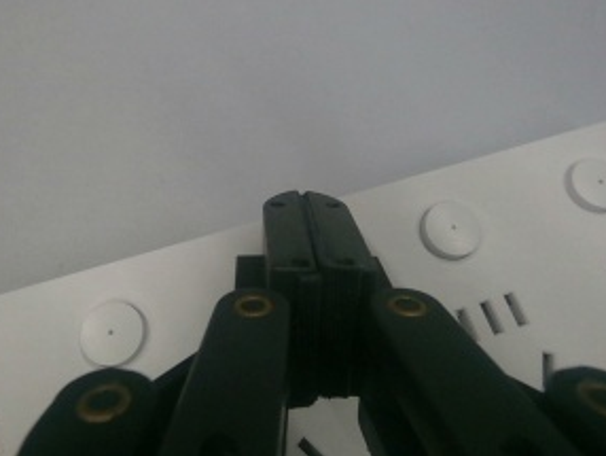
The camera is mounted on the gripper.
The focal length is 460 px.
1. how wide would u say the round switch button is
roughly 1.4 cm
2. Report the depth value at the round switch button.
roughly 11.3 cm
